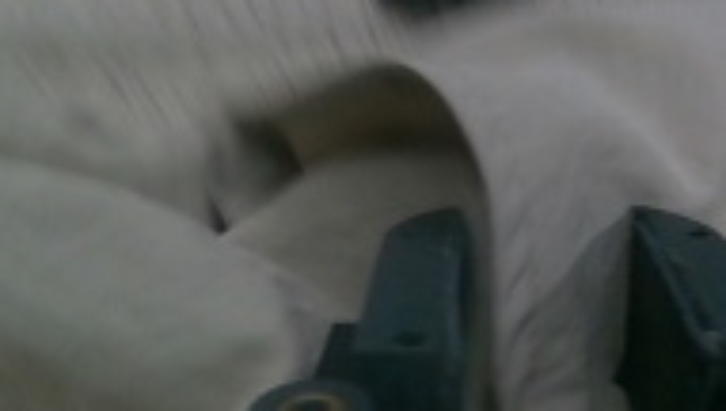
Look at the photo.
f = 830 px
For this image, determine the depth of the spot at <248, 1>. 18.2cm.
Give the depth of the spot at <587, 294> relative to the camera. 10.4cm.
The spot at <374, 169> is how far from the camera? 13.8cm.
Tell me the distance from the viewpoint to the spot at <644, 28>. 17.9cm.
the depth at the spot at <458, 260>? 9.5cm.
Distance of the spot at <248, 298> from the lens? 10.8cm.
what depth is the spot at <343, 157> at 14.4cm.
